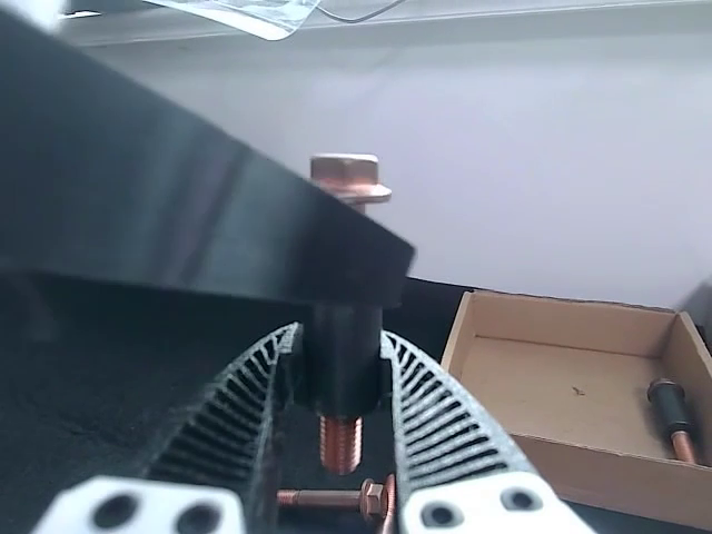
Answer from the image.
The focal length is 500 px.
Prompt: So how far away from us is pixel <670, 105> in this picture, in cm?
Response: It's about 36.8 cm away.

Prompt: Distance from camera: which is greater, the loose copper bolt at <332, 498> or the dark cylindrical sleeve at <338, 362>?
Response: I'd go with the loose copper bolt.

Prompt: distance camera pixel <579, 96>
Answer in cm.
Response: Depth: 39.3 cm.

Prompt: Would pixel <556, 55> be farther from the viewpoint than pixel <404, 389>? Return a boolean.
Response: true

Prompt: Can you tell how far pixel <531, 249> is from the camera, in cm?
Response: That's 45.3 cm.

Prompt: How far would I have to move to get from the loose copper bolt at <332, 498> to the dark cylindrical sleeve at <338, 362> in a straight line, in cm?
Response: Estimated: 16.4 cm.

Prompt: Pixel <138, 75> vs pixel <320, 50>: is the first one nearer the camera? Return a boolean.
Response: false

